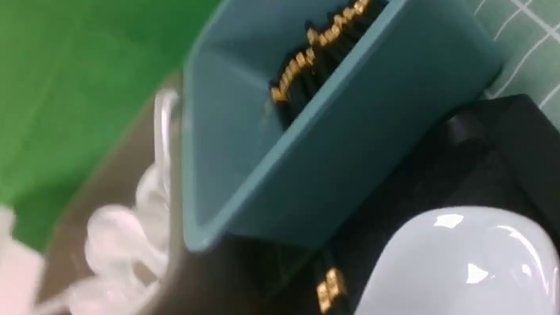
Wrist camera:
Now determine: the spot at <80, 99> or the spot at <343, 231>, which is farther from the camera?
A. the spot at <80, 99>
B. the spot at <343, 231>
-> A
